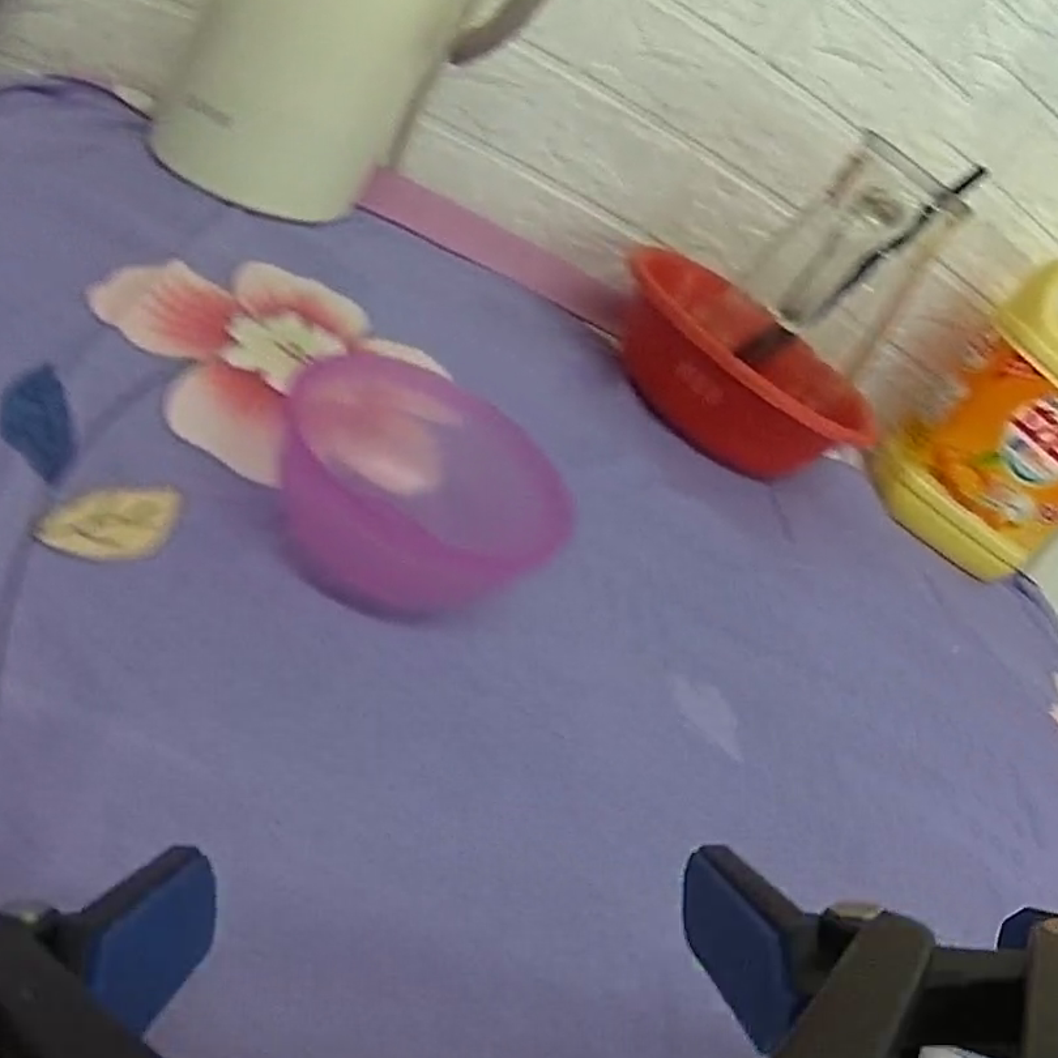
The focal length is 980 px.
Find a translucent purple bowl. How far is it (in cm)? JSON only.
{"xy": [470, 491], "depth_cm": 35.9}
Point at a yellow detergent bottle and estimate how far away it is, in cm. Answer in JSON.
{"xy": [1050, 392], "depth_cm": 58.6}
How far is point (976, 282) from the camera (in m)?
0.649
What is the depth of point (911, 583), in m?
0.592
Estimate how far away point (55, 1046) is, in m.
0.069
